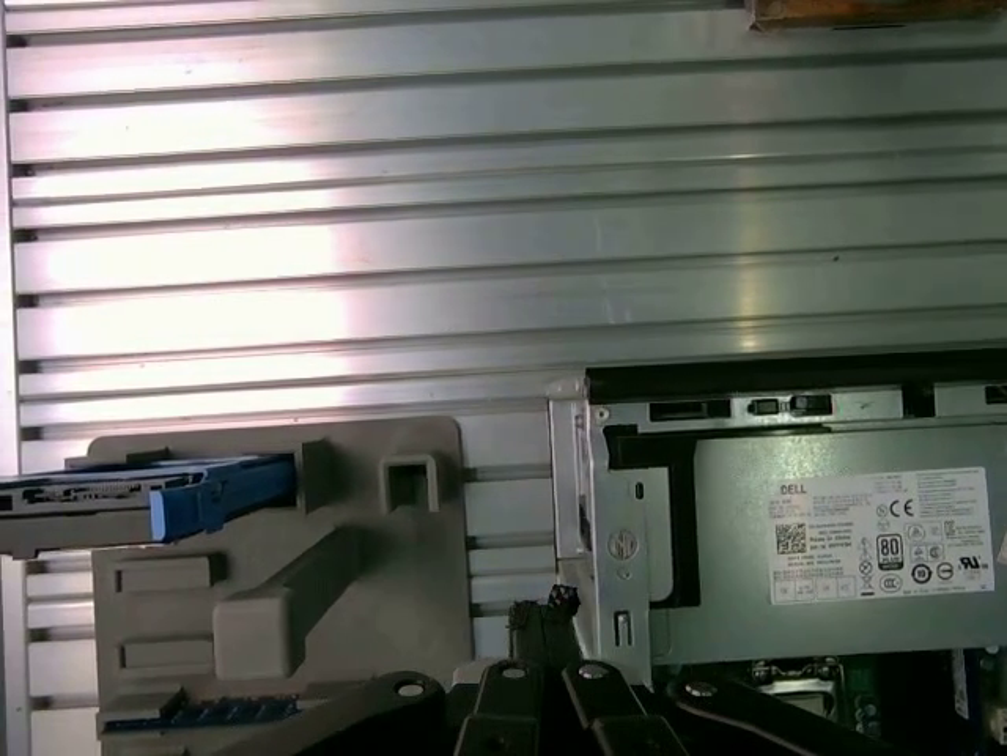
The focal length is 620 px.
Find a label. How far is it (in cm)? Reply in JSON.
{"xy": [889, 534], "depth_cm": 21.0}
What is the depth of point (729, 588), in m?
0.209
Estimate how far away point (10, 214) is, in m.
0.373
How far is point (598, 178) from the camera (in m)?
0.372
